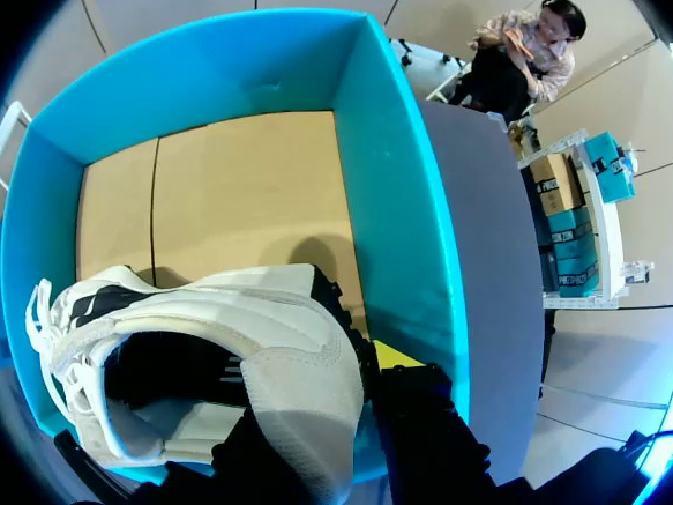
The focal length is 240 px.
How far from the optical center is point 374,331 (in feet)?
0.697

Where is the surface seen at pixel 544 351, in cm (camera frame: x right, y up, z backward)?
(147.9, -72.3, -115.6)

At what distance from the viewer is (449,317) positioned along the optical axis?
10.4 cm

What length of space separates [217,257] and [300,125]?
162 millimetres

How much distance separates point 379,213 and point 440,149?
190 millimetres

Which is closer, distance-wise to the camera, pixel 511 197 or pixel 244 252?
pixel 244 252

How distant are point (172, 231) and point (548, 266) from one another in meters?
1.435

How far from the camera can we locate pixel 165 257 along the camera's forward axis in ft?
0.656

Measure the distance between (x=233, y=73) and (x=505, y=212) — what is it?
1.249 feet

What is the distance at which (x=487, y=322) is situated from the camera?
0.263 meters

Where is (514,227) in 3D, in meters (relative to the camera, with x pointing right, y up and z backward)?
(0.268, 0.039, -0.295)

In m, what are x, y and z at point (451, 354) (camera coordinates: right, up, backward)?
(0.057, -0.051, -0.103)

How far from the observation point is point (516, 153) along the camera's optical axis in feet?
3.527

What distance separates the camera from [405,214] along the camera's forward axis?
5.25 inches

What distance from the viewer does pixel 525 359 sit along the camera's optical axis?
275 millimetres

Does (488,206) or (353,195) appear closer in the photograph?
(353,195)

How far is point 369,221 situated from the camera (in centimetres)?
18.9

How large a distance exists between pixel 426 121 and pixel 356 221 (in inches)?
7.67

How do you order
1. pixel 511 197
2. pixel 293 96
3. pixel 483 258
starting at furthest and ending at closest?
pixel 511 197 > pixel 483 258 > pixel 293 96

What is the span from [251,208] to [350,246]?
0.341 feet

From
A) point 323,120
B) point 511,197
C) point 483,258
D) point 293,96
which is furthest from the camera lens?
point 511,197

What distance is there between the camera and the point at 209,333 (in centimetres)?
7.4

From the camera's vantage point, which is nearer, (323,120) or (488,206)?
(323,120)
